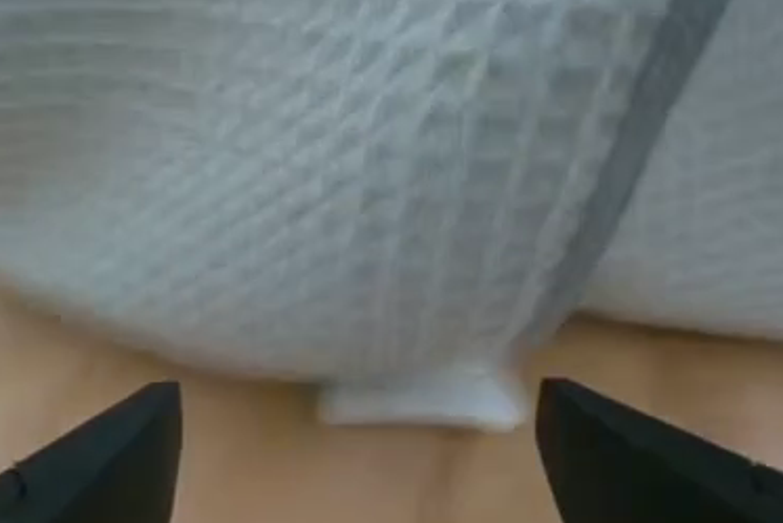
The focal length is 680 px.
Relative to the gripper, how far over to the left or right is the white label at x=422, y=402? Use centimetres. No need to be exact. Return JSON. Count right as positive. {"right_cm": 2}
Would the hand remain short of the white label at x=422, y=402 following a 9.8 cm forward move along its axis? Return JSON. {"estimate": false}
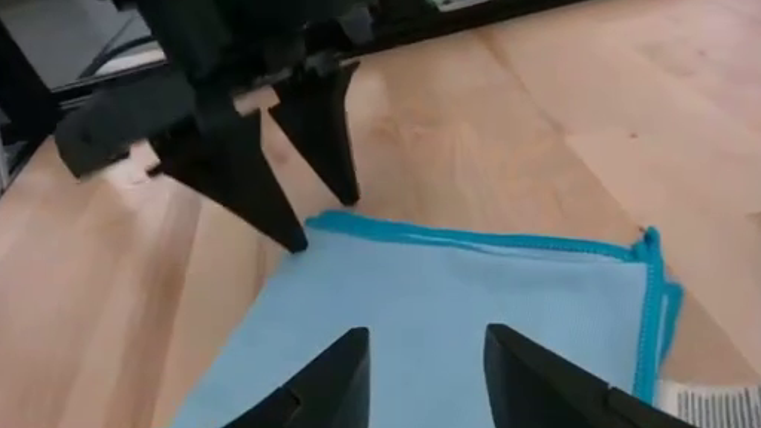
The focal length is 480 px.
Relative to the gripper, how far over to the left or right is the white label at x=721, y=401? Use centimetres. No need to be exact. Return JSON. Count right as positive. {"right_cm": 11}
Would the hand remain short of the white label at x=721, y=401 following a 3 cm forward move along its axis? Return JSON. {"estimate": true}
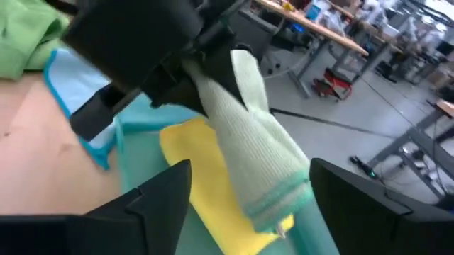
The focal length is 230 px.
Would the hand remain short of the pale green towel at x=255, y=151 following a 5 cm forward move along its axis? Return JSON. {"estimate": false}
